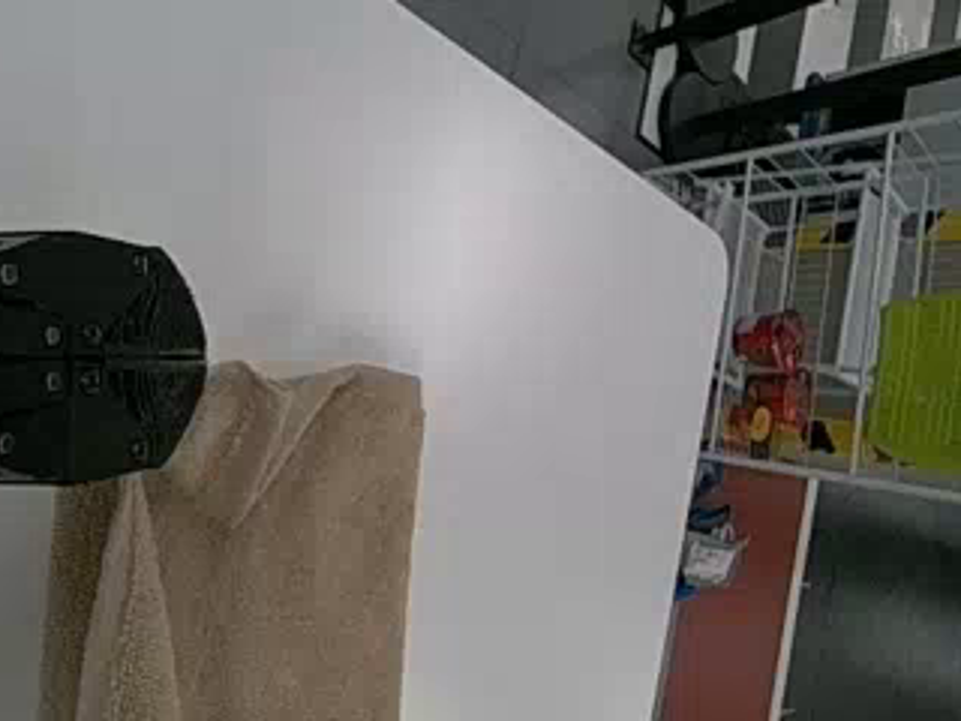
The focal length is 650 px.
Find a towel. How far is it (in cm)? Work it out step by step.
Location: (229, 584)
Edge pixels: (55, 540), (409, 548)
Size in pixels = sqrt((409 - 55)^2 + (548 - 540)^2) = 354 px
Real size: about 17.2 cm
Depth = focal length * real size / size in pixels = 650 * 17.2 / 354 = 31.6 cm
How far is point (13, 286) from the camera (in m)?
0.129
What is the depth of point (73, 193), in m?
0.259
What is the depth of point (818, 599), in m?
2.782
